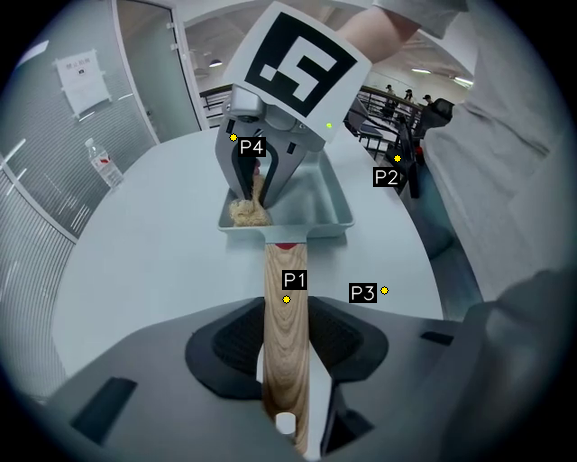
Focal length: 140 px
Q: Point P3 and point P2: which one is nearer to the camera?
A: Point P3.
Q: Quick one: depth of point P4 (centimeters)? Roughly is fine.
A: 12 cm.
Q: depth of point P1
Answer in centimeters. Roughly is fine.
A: 10 cm.
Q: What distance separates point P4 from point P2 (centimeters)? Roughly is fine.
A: 162 cm.
